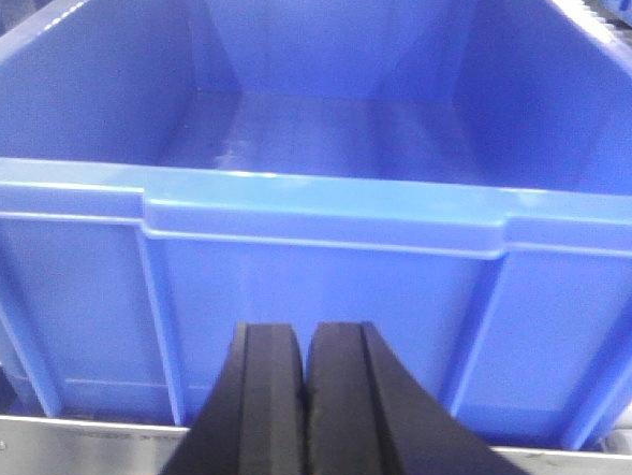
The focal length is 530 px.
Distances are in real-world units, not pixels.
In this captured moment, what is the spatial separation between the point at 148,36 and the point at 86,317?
30.6cm

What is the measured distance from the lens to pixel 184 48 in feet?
1.85

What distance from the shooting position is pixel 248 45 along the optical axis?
59.3cm

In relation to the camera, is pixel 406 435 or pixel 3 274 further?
pixel 3 274

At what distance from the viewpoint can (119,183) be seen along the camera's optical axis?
182mm

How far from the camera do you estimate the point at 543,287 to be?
210 mm

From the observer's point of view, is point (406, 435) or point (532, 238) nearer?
point (406, 435)

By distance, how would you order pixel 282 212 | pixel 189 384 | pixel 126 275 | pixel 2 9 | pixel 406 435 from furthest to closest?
pixel 2 9
pixel 189 384
pixel 126 275
pixel 282 212
pixel 406 435

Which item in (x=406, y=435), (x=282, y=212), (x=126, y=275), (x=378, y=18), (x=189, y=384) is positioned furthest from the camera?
(x=378, y=18)

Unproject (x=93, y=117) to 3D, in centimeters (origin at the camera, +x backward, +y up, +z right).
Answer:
(-35.7, 8.1, -15.1)

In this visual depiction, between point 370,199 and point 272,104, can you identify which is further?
point 272,104

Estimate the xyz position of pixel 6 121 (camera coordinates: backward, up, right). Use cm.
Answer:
(-26.3, 5.8, -15.5)

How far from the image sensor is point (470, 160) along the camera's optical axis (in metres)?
0.52

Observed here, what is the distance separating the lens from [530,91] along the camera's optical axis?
0.41 metres

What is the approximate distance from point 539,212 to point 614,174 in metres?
0.14

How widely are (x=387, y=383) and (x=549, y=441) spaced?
240 mm

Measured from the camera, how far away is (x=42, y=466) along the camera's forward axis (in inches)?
10.45

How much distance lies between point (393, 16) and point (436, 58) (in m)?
0.07

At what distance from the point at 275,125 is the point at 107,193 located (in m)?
0.40

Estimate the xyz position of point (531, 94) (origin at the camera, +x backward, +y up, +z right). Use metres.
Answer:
(-0.407, 0.110, 0.164)

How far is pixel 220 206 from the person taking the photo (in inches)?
6.95

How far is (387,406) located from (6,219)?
174 millimetres

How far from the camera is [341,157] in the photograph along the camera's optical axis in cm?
51.6
